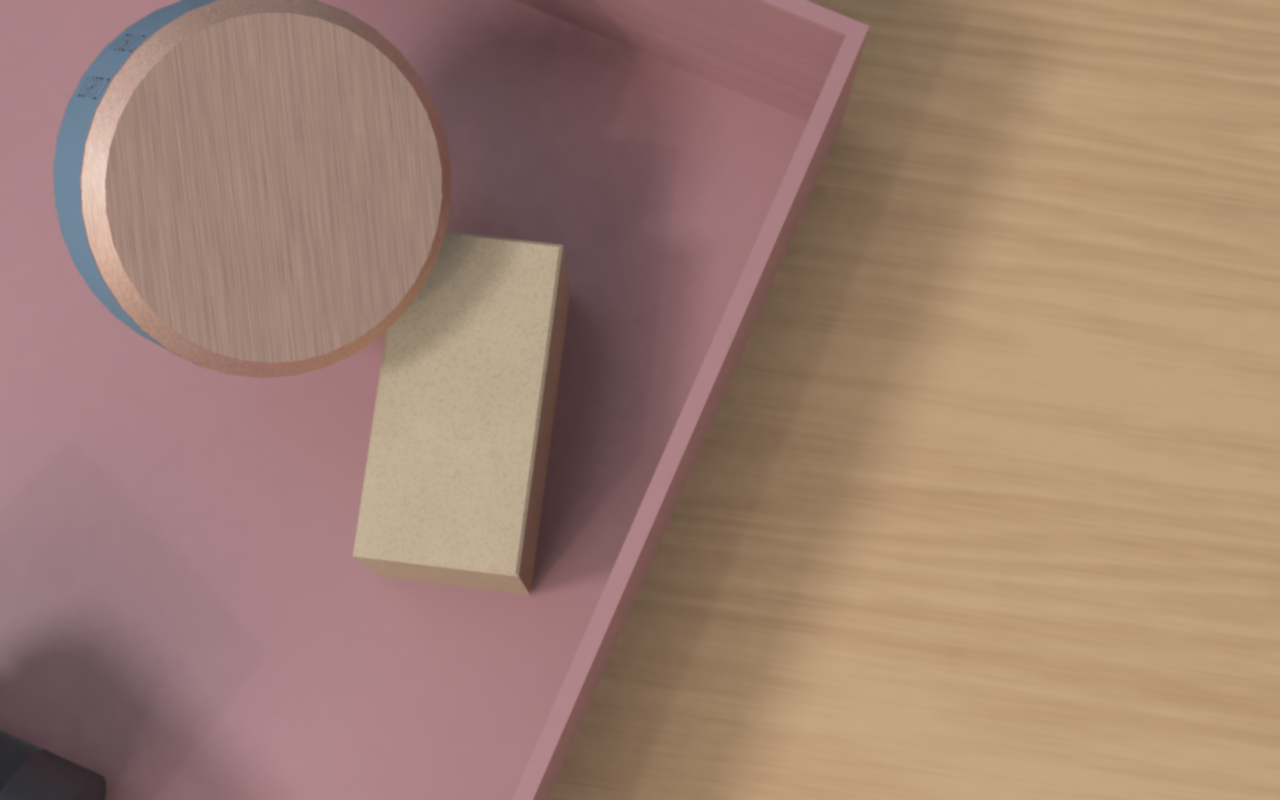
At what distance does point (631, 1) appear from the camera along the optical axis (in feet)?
1.795

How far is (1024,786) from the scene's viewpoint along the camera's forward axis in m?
0.550

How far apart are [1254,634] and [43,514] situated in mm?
315

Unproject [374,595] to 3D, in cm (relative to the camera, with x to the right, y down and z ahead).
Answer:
(-6.8, 5.0, 55.7)

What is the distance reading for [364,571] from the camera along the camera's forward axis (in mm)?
558

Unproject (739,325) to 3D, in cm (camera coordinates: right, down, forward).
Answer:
(2.3, -1.7, 49.7)

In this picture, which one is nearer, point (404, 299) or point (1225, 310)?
point (404, 299)

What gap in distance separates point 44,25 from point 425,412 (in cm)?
16.7

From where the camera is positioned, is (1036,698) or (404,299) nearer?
(404,299)

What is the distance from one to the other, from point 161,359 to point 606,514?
124mm

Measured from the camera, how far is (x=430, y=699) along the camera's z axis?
0.552m

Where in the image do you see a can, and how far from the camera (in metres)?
(253, 183), 0.472 metres

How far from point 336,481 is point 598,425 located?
70 millimetres

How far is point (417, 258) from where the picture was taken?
493 mm

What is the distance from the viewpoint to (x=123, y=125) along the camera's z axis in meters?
0.457

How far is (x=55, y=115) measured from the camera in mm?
580

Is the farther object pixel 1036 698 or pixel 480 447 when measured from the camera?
pixel 1036 698

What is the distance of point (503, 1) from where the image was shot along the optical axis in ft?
1.919
